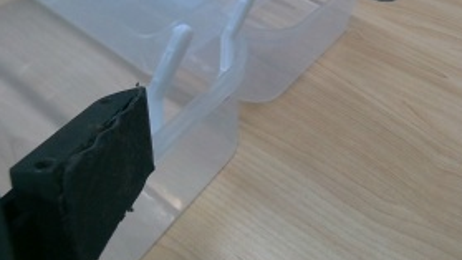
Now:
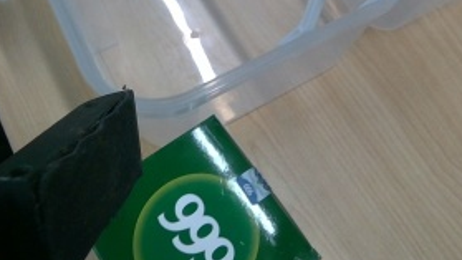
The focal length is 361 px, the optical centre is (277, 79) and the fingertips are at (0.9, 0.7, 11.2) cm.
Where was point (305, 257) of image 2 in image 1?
out of view
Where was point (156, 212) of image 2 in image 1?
out of view
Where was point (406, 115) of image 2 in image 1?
[323, 171]
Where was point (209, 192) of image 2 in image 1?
out of view
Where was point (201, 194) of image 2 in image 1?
out of view
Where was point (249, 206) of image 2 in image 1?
out of view
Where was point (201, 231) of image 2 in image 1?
out of view
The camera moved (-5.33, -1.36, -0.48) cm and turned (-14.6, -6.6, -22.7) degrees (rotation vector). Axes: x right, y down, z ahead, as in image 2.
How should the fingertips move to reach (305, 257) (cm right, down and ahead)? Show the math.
In image 1: out of view, so can't triangulate
Depth ≈ 16.1 cm
Right of the camera = (x − centre x) × depth / focal length = (305 − 277) × 16.1 / 361 = 1.2 cm
Down from the camera = (y − centre y) × depth / focal length = (257 − 79) × 16.1 / 361 = 7.9 cm
From the fingertips = (right, down, depth) − fingertips = (1.2, 7.9, 16.1) − (0.9, 0.7, 11.2) = (0.3, 7.2, 4.9) cm
Is that point where the fingertips would close? no
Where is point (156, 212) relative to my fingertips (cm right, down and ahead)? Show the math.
In image 1: out of view, so can't triangulate
Depth ≈ 15.8 cm
Right of the camera = (x − centre x) × depth / focal length = (156 − 277) × 15.8 / 361 = -5.3 cm
Down from the camera = (y − centre y) × depth / focal length = (212 − 79) × 15.8 / 361 = 5.8 cm
From the fingertips = (right, down, depth) − fingertips = (-5.3, 5.8, 15.8) − (0.9, 0.7, 11.2) = (-6.2, 5.1, 4.6) cm
Is that point where the fingertips would close? no
